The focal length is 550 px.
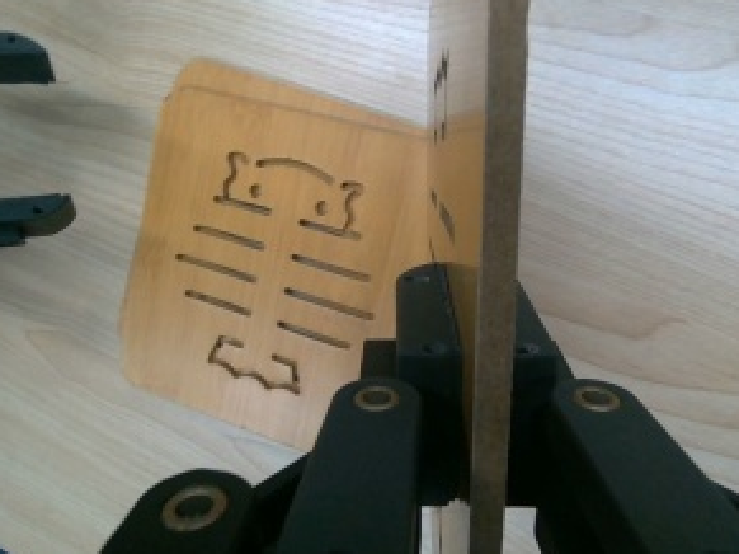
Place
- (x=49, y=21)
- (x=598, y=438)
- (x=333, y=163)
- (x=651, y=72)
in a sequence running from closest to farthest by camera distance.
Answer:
(x=598, y=438) < (x=651, y=72) < (x=333, y=163) < (x=49, y=21)

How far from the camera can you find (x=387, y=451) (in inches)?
2.51

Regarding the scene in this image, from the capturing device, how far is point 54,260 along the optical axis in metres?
0.288

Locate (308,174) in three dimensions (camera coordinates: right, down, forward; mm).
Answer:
(-25, -42, 229)

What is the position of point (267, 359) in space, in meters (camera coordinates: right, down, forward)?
(-0.044, 0.036, 0.245)

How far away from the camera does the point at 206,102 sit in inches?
9.51

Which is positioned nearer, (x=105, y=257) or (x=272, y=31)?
(x=272, y=31)

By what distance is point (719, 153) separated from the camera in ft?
0.612

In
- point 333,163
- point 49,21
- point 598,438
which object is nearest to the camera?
point 598,438

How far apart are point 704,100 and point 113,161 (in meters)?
0.255

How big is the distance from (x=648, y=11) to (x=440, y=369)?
0.178m

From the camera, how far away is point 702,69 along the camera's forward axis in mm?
186

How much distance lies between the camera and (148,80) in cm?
25.9

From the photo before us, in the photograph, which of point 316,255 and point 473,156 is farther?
point 316,255

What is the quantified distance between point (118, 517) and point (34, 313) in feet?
0.374

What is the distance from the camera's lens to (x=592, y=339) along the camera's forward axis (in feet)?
0.676

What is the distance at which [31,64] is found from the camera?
0.754ft

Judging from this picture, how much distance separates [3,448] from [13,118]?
6.98 inches

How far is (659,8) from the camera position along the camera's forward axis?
18.8 cm

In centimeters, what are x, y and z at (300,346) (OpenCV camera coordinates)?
(-2.9, 3.0, 23.9)

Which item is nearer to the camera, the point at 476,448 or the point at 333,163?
the point at 476,448

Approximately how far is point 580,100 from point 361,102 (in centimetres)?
8.6

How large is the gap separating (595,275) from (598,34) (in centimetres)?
8.9
